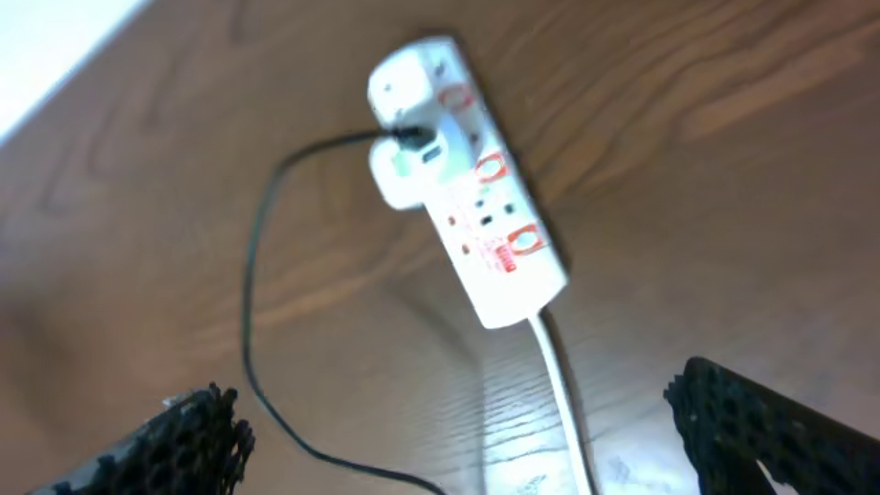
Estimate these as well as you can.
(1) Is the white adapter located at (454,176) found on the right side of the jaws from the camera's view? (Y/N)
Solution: Y.
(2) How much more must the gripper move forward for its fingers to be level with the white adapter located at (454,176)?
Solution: Looks like 206 mm.
